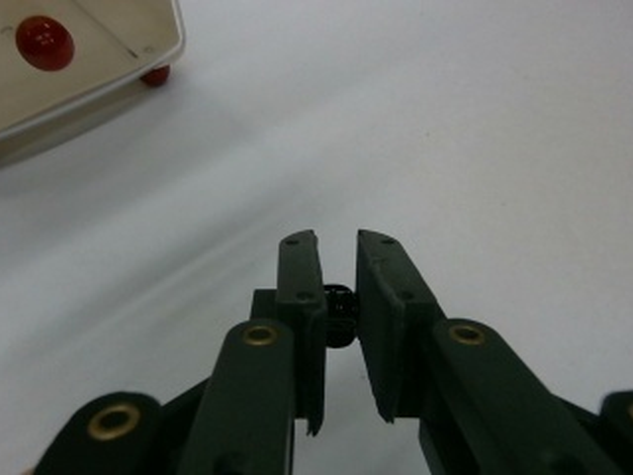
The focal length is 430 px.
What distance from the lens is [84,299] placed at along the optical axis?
0.500 ft

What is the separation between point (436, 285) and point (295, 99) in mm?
120

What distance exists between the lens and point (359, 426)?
0.436 ft

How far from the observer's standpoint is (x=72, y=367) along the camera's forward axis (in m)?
0.139

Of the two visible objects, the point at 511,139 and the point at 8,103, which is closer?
the point at 8,103

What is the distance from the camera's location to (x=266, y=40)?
250 mm

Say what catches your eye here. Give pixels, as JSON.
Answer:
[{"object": "box", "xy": [20, 68]}]

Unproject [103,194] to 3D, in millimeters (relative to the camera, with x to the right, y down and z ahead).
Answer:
(-91, -18, 180)

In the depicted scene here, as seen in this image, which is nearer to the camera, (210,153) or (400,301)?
(400,301)

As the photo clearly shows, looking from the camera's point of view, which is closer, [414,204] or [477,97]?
[414,204]

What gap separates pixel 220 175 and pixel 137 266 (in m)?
0.054

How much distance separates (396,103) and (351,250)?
0.094 m

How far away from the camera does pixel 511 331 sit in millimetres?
153

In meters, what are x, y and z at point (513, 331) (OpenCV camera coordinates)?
(0.069, 0.033, 0.153)

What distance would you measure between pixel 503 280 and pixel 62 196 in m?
0.183

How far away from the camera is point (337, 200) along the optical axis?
0.183 metres

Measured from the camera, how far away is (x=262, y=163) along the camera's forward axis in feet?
0.637

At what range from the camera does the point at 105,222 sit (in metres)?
0.172
